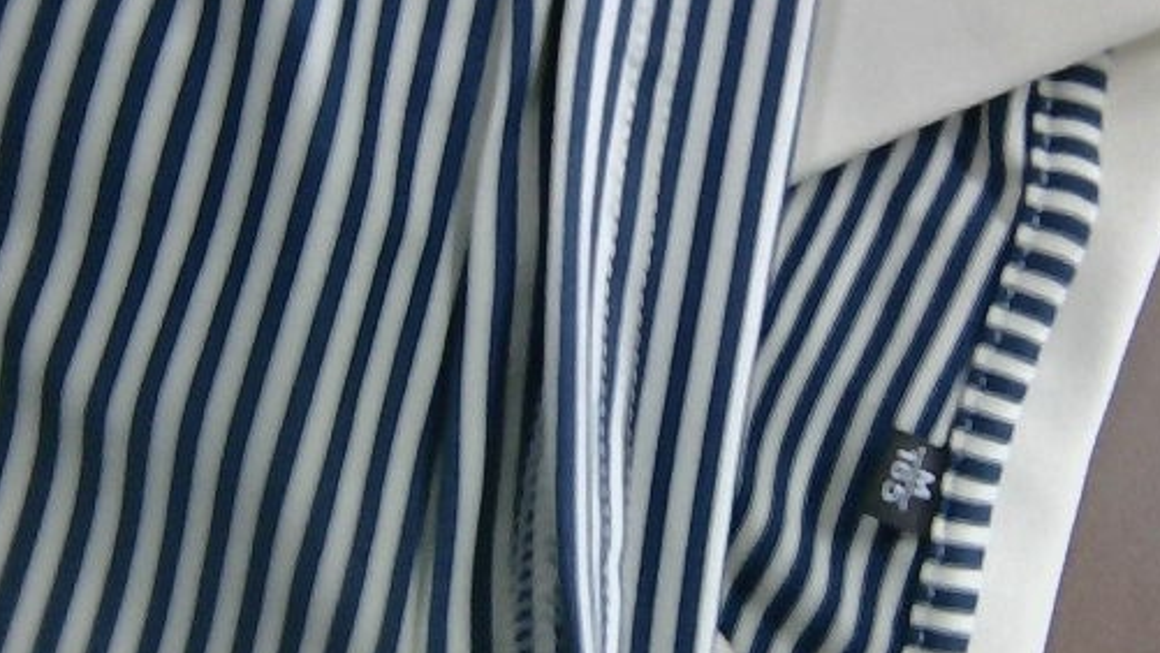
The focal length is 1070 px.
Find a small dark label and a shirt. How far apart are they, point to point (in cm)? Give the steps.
Small dark label: pixel (901, 494), depth ≈ 16.3 cm
Shirt: pixel (429, 232), depth ≈ 14.6 cm
Difference in the image plane ≈ 7.9 cm
Depth difference = 16.3 - 14.6 = 1.7 cm
Distance = √(difference in the image plane² + depth difference²) = √(7.9² + 1.7²) = 8.1 cm
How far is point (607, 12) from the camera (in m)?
0.146
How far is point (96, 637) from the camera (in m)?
0.137
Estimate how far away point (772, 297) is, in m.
0.166
